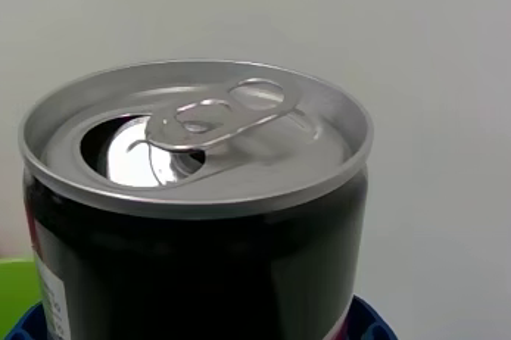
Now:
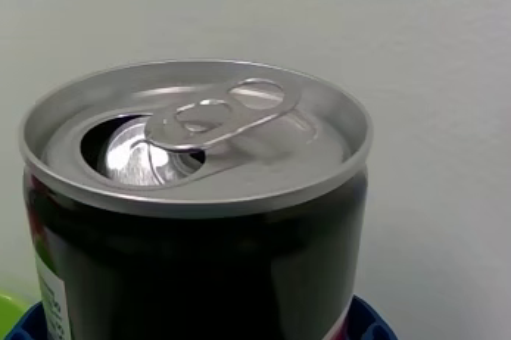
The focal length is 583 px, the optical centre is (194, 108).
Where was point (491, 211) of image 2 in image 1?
[479, 194]
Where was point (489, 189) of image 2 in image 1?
[478, 176]
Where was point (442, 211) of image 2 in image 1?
[442, 194]
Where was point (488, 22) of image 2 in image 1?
[472, 46]
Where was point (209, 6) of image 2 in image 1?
[261, 32]
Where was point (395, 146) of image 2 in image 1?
[404, 142]
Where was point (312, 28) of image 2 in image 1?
[341, 49]
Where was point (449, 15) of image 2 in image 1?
[443, 40]
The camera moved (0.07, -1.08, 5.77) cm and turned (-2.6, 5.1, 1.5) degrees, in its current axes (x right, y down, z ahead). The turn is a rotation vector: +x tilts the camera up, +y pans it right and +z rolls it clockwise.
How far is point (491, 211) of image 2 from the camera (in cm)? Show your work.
In image 1: (479, 194)
Lens distortion: small
Corrected for the turn = (479, 194) rotated by (2.6, -5.1, -1.5) degrees = (418, 158)
Disparity in x = 418 - 491 = -73 px
Pixels from centre = 418 - 194 = 224 px
Depth = (focal length · move right - pixels from centre · move ahead) / disparity = (583 · 0.07 - 224 · 5.77) / (-73) = (40.81 - 1292.48) / (-73) = -1251.67 / (-73) = 17.1 cm
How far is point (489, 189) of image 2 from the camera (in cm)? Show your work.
In image 1: (478, 176)
Lens distortion: small
Corrected for the turn = (478, 176) rotated by (2.6, -5.1, -1.5) degrees = (417, 141)
Disparity in x = 417 - 489 = -72 px
Pixels from centre = 417 - 194 = 223 px
Depth = (focal length · move right - pixels from centre · move ahead) / disparity = (583 · 0.07 - 223 · 5.77) / (-72) = (40.81 - 1286.71) / (-72) = -1245.9 / (-72) = 17.3 cm
